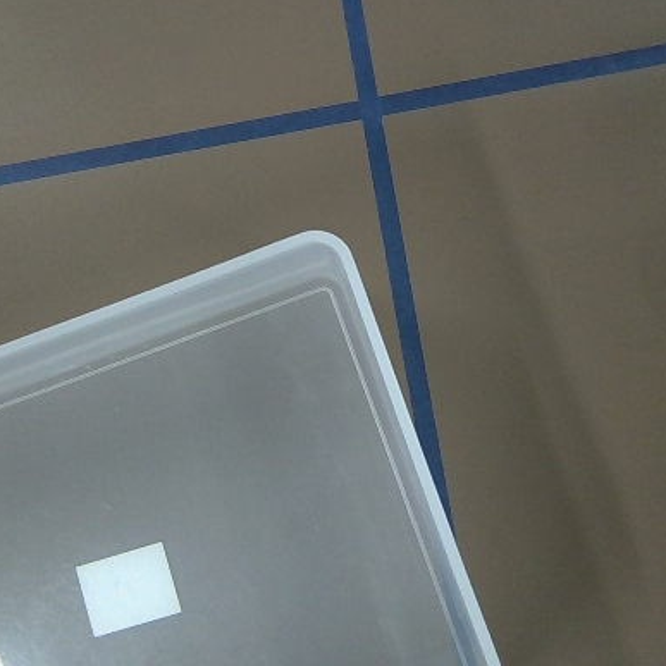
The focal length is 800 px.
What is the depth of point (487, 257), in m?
0.392
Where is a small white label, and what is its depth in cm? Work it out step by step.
Location: (133, 591)
Opposite edges: (85, 602), (171, 577)
Apparent span = sqrt((171 - 85)^2 + (602 - 577)^2) = 90 px
Physical span: about 4.3 cm
Distance from the camera = focal length * physical span / apparent span = 800 * 4.3 / 90 = 38.2 cm
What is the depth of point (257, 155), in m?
0.398
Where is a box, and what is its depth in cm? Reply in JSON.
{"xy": [346, 358], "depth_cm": 38.8}
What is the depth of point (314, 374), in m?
0.388
